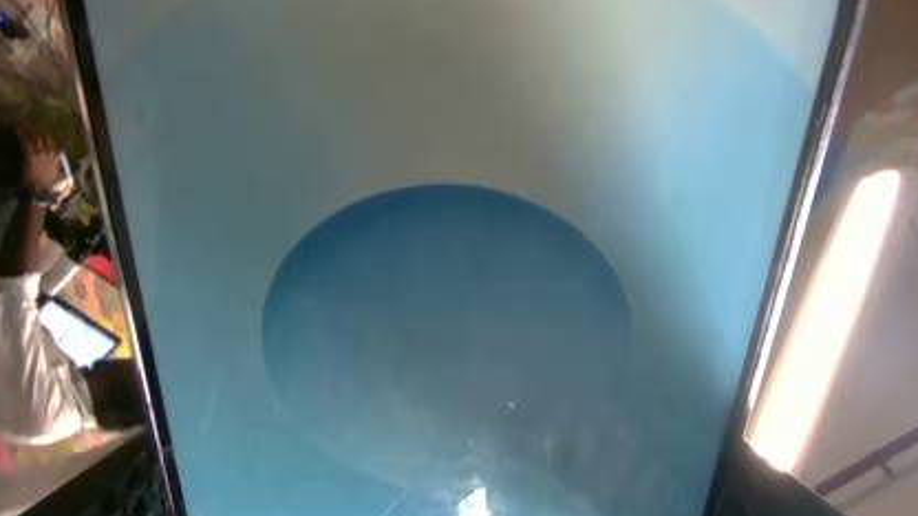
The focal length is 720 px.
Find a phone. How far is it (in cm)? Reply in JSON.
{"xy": [457, 106], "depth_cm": 6.9}
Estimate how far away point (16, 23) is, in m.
2.21
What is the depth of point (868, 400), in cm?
218.6
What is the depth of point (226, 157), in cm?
7.2
